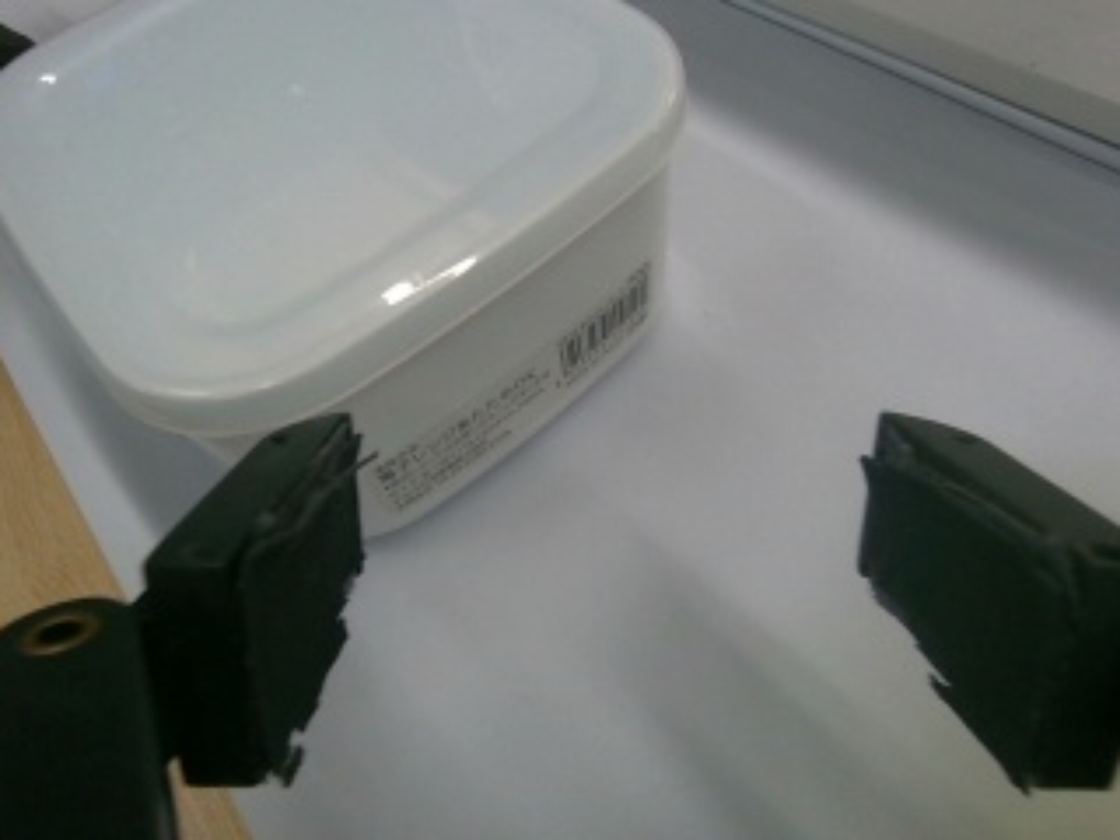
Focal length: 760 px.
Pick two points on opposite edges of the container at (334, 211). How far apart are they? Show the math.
True size: about 11.6 cm
Edge pixels: (29, 267), (659, 267)
Apparent size = 659 - 29 = 630 px
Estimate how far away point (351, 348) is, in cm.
11.3
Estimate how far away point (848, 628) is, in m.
0.14
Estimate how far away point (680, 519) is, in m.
0.16
